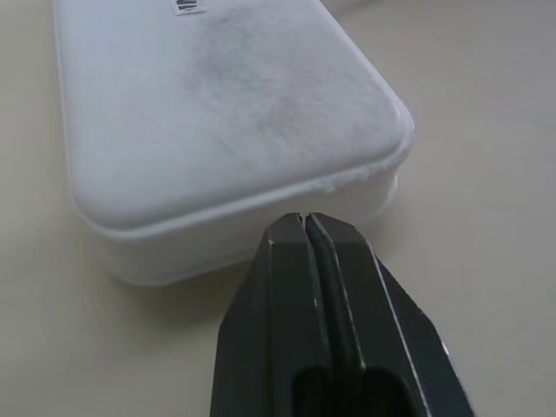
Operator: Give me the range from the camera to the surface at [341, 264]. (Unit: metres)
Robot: Roughly 0.069 m
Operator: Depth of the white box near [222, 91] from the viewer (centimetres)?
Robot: Roughly 10.6 cm
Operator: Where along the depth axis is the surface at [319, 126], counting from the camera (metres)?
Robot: Roughly 0.100 m
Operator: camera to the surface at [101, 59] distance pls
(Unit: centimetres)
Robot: Roughly 11.5 cm
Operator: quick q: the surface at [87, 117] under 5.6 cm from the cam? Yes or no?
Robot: No
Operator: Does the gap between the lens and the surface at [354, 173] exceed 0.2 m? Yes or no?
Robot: No
